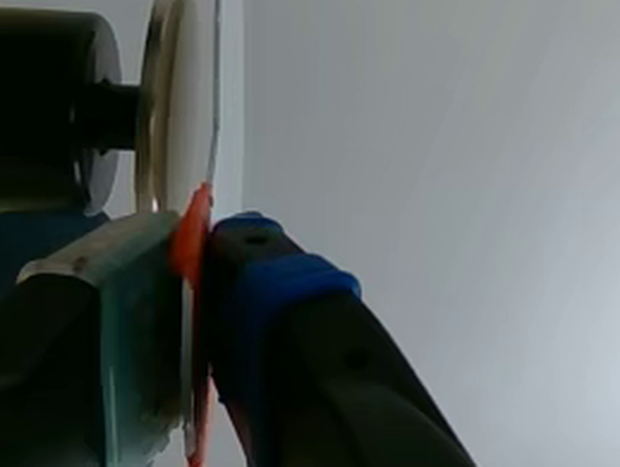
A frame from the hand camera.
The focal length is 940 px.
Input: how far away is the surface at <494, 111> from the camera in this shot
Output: 1332 millimeters
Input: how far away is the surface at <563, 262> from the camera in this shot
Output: 1578 millimeters
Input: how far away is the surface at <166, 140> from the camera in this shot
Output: 145 millimeters
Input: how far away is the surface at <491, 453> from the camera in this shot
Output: 2098 millimeters
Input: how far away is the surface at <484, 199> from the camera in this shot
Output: 1466 millimeters
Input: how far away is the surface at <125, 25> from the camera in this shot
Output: 1217 millimeters
